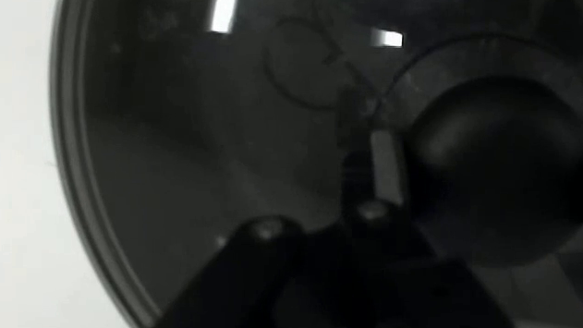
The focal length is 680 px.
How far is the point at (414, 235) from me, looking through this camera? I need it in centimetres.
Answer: It's about 11.9 centimetres away.
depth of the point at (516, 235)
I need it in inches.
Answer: It's roughly 6.2 inches from the lens.
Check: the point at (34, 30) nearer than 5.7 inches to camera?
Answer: No
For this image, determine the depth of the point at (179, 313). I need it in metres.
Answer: About 0.102 metres.
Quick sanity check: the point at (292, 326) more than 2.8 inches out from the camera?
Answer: Yes
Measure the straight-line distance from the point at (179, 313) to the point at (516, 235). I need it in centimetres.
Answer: Somewhere around 8.7 centimetres.
